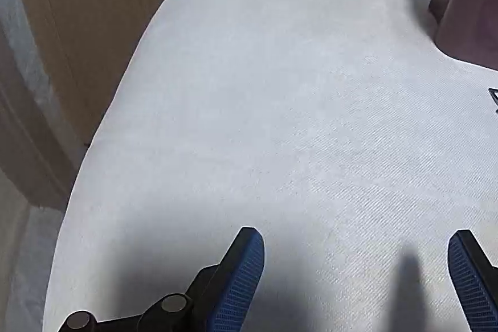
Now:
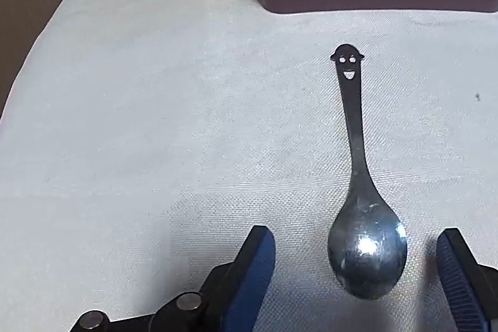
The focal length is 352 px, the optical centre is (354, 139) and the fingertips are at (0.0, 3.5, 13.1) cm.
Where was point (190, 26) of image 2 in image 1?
[375, 40]
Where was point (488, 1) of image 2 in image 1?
out of view
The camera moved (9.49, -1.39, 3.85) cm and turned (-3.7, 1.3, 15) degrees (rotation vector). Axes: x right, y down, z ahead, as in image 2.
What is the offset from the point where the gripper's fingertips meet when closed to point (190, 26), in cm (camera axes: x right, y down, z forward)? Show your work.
Same point in image 1: (375, 40)
Lens distortion: too large to triangulate
Estimated depth ≈ 20.2 cm
Right of the camera ≈ -10.6 cm
Down from the camera ≈ -7.4 cm
Offset = (right, down, depth) − fingertips = (-10.6, -7.4, 20.2) − (0.0, 3.5, 13.1) = (-10.6, -10.9, 7.1) cm
Between the fingers? no
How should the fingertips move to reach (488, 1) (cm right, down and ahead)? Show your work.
Same point in image 1: out of view, so can't triangulate
Estimated depth ≈ 22.8 cm
Right of the camera ≈ 9.7 cm
Down from the camera ≈ -10.0 cm
Offset = (right, down, depth) − fingertips = (9.7, -10.0, 22.8) − (0.0, 3.5, 13.1) = (9.7, -13.5, 9.7) cm
Between the fingers? no
